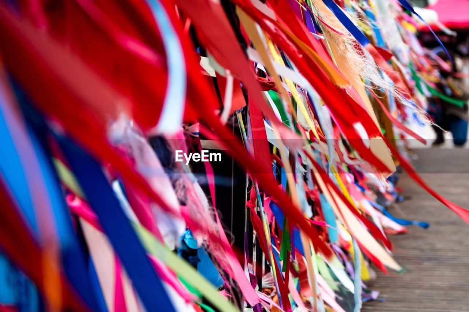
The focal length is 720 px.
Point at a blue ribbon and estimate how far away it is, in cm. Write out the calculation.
Pixel: (398, 219)
Edges: (368, 201), (427, 228)
Apparent size = √((427 - 368)² + (228 - 201)²) = 65 px
Real size ≈ 17.8 cm
Depth = focal length × real size / apparent size = 720 × 17.8 / 65 = 197.2 cm
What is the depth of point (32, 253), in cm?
92.4
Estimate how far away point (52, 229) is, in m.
0.910
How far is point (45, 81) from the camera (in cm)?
91.8
